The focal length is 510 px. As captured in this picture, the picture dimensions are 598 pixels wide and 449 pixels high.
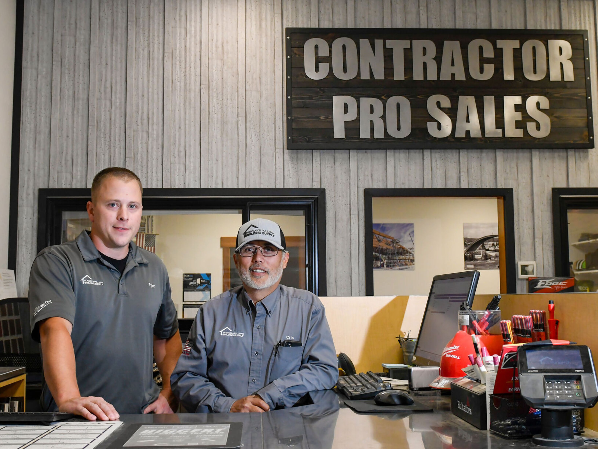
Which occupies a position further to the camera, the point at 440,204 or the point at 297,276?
the point at 440,204

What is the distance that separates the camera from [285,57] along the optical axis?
3.89 m

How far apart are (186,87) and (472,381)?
3.17 metres

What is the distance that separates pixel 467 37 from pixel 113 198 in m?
3.20

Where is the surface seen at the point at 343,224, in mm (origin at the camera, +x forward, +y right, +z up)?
(3829, 333, 1)

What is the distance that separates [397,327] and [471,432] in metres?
1.27

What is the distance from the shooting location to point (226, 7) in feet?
12.9

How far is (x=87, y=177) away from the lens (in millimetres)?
3768

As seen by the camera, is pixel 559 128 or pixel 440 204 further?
pixel 440 204

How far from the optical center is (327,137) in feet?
12.6

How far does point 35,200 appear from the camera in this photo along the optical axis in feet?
12.3

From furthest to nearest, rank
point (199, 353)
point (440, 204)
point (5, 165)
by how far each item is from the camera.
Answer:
1. point (440, 204)
2. point (5, 165)
3. point (199, 353)

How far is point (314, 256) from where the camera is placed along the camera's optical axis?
3.81 metres

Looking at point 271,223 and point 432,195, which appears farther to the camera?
point 432,195

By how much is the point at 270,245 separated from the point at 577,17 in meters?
3.55

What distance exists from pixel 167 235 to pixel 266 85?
4.46 feet

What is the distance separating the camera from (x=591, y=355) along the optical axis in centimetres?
118

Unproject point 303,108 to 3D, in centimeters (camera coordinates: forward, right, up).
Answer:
(384, 4, 87)

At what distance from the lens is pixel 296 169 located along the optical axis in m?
3.84

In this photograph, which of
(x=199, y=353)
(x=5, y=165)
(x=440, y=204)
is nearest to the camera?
(x=199, y=353)

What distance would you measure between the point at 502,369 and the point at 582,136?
333cm

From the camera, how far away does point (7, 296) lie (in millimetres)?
3409

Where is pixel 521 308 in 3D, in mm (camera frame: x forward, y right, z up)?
(1699, 740, -279)
